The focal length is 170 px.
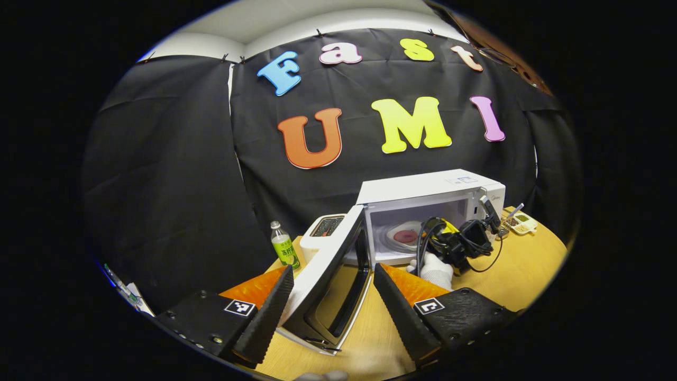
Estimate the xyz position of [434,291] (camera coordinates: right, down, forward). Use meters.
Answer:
(0.064, 0.075, 0.080)

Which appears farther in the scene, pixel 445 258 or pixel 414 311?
pixel 445 258

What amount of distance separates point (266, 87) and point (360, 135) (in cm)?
57.9

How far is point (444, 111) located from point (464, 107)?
0.137 metres

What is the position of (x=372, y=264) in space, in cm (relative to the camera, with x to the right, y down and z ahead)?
(9.1, 21.7, 40.5)

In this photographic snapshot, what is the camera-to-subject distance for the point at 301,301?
126 millimetres

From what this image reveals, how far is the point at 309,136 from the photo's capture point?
0.689 m

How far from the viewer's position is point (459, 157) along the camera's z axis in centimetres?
60.1

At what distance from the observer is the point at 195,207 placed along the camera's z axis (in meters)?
0.508

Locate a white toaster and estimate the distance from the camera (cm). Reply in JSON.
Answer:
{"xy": [326, 227], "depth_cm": 46.0}

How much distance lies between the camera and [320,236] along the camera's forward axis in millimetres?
410

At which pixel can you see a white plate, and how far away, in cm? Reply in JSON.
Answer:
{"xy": [396, 229], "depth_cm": 52.4}

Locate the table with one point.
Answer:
[529,264]

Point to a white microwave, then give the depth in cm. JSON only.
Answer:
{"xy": [428, 186], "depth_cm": 39.6}

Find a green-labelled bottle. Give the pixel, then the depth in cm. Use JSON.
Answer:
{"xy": [284, 248], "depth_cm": 44.0}

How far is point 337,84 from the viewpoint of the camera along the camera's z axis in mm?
630

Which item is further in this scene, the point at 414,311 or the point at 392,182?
the point at 392,182

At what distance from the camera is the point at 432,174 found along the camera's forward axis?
51.4 centimetres

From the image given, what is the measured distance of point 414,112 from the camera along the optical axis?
60.7cm

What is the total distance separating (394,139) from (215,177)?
79.2 centimetres

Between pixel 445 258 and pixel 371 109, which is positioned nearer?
pixel 445 258

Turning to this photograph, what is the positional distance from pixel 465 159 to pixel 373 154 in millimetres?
442
